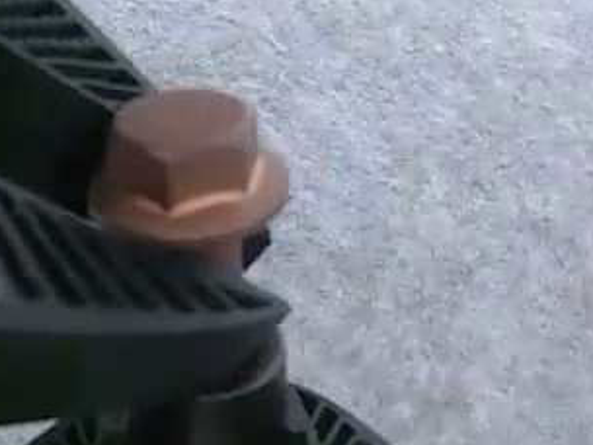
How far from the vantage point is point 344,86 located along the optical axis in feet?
1.248

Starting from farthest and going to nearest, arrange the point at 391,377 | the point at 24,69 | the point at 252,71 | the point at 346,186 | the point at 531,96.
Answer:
the point at 531,96, the point at 252,71, the point at 346,186, the point at 391,377, the point at 24,69

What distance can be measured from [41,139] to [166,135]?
0.062 feet

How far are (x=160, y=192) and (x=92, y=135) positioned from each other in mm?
18

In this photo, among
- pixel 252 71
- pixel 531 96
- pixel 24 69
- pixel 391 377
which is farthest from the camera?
pixel 531 96

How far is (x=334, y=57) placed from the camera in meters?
0.395

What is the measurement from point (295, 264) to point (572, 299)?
10.2 centimetres

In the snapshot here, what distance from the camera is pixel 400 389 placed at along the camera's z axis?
276 millimetres

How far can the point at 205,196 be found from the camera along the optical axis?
10.3 cm

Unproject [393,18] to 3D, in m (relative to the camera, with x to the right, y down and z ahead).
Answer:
(0.046, -0.098, 0.429)

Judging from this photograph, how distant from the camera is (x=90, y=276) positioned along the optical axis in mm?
90

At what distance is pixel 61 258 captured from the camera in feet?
0.292

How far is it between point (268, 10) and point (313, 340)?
0.613 ft

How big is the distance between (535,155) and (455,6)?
0.110 m

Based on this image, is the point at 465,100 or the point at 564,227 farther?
the point at 465,100

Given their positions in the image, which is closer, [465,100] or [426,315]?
[426,315]

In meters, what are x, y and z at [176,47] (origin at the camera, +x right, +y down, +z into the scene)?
(-0.051, -0.074, 0.374)

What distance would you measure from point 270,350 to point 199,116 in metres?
0.031

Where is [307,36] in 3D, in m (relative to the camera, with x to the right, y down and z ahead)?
(0.005, -0.084, 0.401)

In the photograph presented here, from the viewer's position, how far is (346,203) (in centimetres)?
32.9

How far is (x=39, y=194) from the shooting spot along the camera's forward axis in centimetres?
11.3

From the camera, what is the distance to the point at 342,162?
345 millimetres

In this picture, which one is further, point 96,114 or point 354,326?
point 354,326
